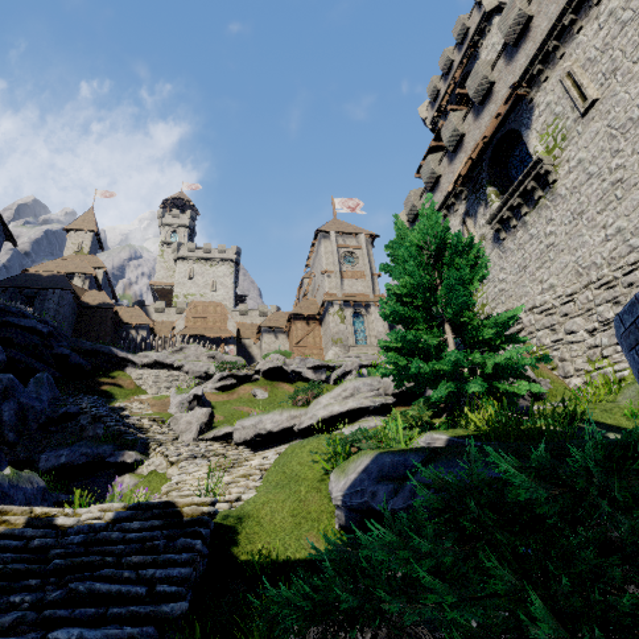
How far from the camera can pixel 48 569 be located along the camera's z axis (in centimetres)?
566

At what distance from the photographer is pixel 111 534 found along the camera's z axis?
643cm

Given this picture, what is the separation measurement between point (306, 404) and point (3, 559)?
12.9 metres

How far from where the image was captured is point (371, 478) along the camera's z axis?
6775 millimetres

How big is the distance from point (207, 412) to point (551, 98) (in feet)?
67.4

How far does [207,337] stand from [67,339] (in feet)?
52.2

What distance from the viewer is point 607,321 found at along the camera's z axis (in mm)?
15084

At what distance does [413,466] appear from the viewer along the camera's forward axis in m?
6.43

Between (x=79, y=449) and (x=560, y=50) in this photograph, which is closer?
(x=79, y=449)

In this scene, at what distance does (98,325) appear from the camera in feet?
129

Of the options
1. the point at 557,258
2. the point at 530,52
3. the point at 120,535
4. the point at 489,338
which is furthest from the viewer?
the point at 530,52

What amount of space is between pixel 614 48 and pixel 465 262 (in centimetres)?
1129

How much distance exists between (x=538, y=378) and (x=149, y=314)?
182 ft

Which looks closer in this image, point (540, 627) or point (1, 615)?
point (540, 627)

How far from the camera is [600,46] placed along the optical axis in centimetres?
1618

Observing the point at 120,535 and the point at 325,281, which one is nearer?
the point at 120,535

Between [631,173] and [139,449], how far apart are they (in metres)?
20.5

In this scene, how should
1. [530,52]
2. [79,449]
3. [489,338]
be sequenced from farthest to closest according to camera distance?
1. [530,52]
2. [79,449]
3. [489,338]

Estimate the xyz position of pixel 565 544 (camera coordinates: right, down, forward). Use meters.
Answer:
(1.20, 1.10, 2.13)

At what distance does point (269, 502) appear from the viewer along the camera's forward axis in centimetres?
906

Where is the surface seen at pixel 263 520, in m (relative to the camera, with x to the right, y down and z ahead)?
(-1.13, 4.02, 8.42)

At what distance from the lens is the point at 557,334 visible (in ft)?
55.6

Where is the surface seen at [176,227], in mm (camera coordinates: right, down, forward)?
(-27040, -17238, 78261)
